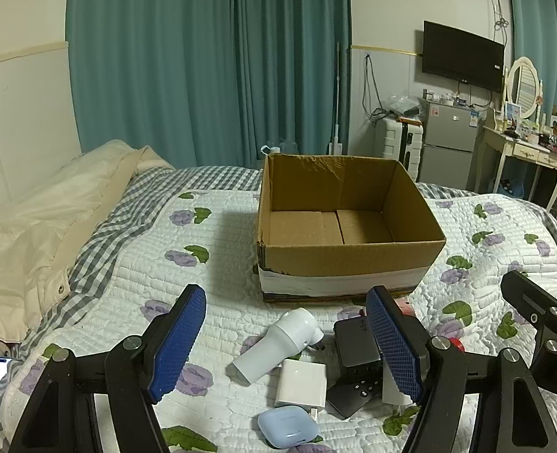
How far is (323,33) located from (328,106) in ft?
2.01

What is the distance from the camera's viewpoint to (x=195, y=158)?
5.028 feet

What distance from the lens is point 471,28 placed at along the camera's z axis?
1.23 metres

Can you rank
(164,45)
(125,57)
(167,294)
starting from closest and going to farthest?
(167,294) → (125,57) → (164,45)

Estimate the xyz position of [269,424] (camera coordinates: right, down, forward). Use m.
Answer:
(-0.009, 0.171, 0.187)

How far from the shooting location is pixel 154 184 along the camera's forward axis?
57.2 centimetres

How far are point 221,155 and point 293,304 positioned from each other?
1.73 meters

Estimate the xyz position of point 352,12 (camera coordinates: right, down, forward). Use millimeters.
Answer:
(553, -1612, 1497)

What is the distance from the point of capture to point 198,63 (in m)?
1.38

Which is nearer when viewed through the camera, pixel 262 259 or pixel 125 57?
pixel 262 259

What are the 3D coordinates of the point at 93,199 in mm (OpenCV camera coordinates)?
(-408, -57, 488)

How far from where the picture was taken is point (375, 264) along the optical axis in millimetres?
267

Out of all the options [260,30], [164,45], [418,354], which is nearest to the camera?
[418,354]

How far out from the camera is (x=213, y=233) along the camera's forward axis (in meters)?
0.41

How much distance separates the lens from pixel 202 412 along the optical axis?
0.631 ft

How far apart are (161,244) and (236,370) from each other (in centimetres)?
21.7

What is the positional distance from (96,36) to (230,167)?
2.794 feet

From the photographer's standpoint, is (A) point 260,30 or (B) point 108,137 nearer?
(B) point 108,137

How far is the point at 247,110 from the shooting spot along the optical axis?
2.07 meters

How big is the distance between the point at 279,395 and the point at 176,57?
5.046 ft

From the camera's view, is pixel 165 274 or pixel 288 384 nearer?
pixel 288 384

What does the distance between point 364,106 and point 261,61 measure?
2.982 feet

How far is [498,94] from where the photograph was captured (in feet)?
4.54
